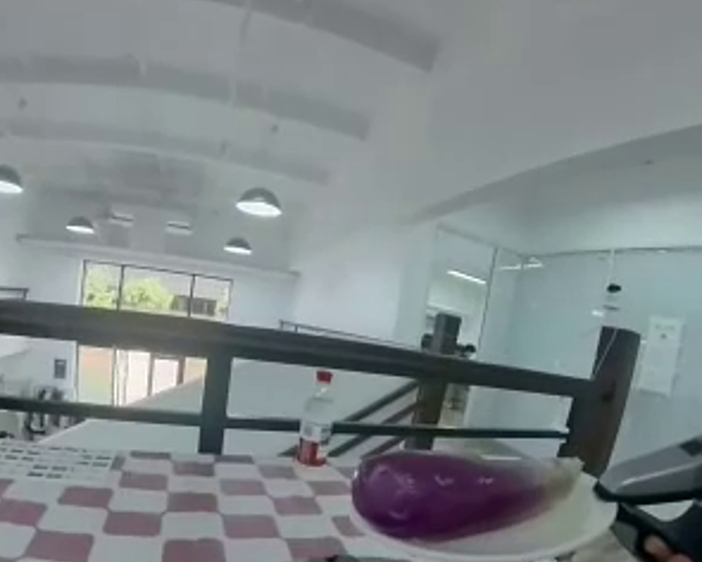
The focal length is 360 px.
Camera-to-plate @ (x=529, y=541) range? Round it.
Looks like 14 centimeters.
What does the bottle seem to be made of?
clear plastic
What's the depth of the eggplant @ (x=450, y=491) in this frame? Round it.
Depth: 14 centimeters.
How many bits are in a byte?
eight
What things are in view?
eggplant, plate, bottle, checkered table covering, railing, hanging lamps, windows, gripper
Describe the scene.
A purple eggplant rests on a white plate on a table with a checkered covering, and a clear bottle with a red cap stands nearby. Behind the table is a dark railing overlooking a bright, white-walled space with hanging lamps and large windows. Part of a dark gripper shows at the right edge.
